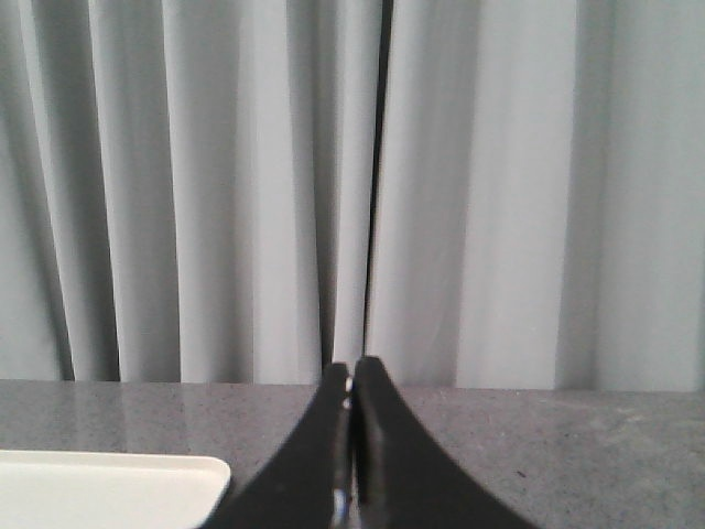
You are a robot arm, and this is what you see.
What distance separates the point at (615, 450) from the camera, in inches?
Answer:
Maybe 20.4 in.
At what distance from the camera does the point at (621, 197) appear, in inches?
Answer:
26.0 in, roughly.
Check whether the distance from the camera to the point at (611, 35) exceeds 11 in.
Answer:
Yes.
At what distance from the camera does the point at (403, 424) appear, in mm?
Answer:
Roughly 85 mm.
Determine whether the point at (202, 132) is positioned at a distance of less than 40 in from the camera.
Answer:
Yes.
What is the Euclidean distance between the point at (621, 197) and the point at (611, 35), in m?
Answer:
Around 0.187 m, point to point.
